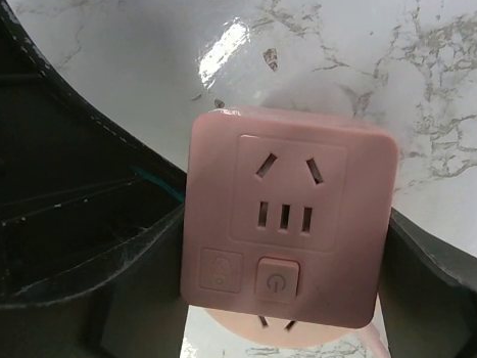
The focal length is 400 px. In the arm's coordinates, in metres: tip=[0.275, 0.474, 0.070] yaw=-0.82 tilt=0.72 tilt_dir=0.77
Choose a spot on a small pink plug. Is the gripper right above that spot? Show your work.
Small pink plug: at (288, 188)
Going straight down, the gripper lands at: (283, 210)
Gap right in the image ≈ 0.002 m
Gap up in the image ≈ 0.017 m
Image right, in the arm's axes = (cos(yaw), sin(yaw)) = (cos(-0.82), sin(-0.82)) = (0.682, -0.731)
Image up, in the arm's axes = (-sin(yaw), cos(yaw)) = (0.731, 0.682)
Move = gap right × image right + gap up × image up = 0.002 × (0.682, -0.731) + 0.017 × (0.731, 0.682) = (0.014, 0.010) m
Goal = tip + move = (0.275, 0.474) + (0.014, 0.010) = (0.289, 0.484) m
Distance to move = √(0.014² + 0.010²) = 0.017 m
Lined up (within 0.02 m)? 0.017 < 0.02, so yes
